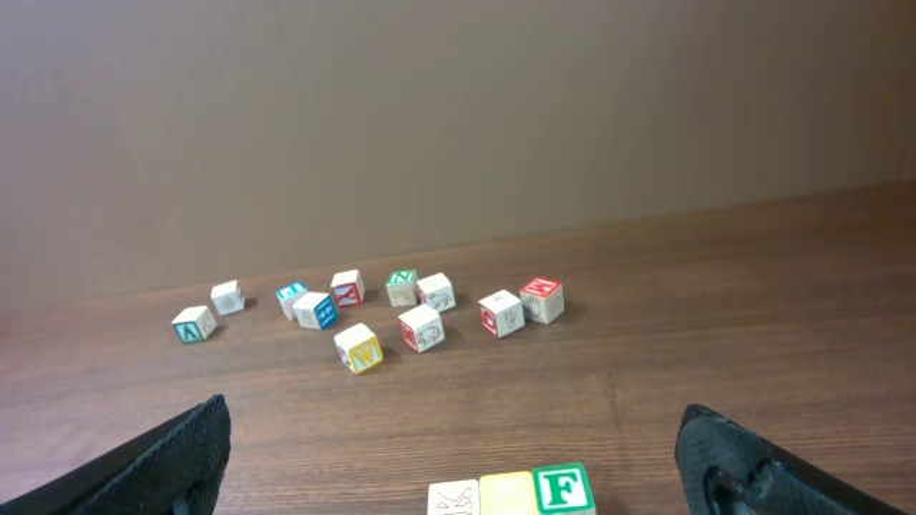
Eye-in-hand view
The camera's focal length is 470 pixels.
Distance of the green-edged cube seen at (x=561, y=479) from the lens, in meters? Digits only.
0.254
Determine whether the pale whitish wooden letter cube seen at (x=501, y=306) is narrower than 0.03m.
No
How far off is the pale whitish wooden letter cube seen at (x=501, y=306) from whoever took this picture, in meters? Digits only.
0.427
